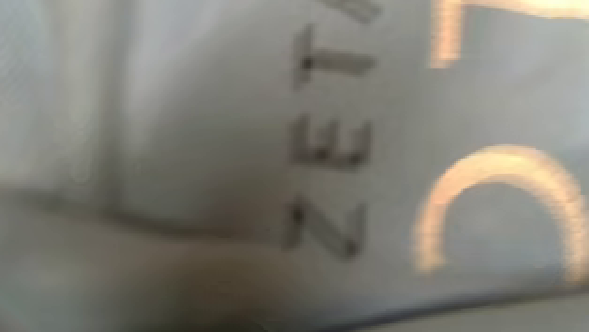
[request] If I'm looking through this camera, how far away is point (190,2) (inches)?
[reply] ~4.9 inches
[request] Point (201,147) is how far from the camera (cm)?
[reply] ~12.2 centimetres
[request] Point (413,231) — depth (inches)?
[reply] ~4.7 inches
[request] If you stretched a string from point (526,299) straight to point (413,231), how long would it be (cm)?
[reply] ~2.5 centimetres
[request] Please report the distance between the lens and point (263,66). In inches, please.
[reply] ~4.9 inches
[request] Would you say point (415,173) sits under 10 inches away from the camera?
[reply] yes
